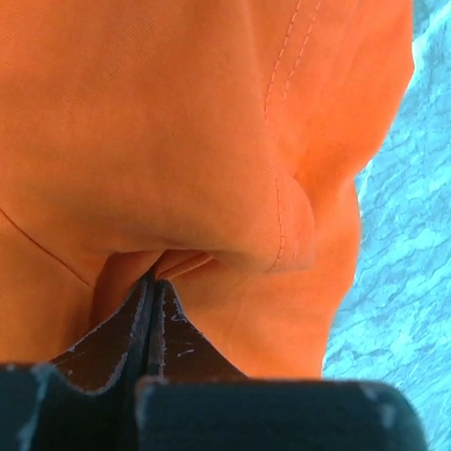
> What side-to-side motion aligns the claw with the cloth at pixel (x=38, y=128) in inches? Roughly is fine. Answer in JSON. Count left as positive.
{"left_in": 1}
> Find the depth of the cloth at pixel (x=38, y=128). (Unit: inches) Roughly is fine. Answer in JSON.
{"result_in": 4}
